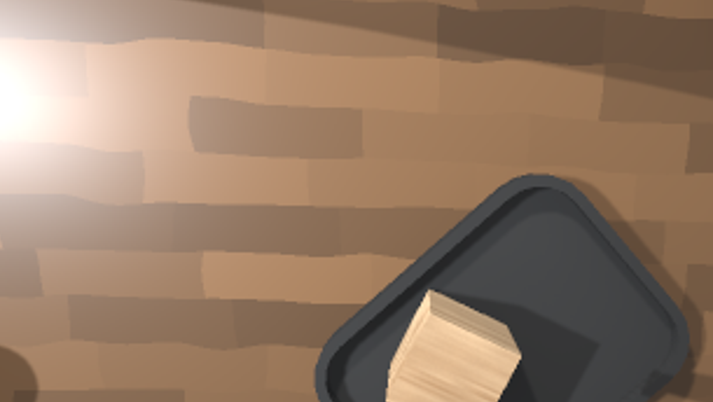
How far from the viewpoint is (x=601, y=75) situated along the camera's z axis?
0.224 metres

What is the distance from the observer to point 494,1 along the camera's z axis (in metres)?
0.227

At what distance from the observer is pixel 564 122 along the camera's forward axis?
22.8cm

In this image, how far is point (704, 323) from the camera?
0.228 meters

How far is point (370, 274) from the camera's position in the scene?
0.242 m

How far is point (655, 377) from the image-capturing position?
224mm

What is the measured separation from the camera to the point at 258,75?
0.240m

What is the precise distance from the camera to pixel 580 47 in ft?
0.736
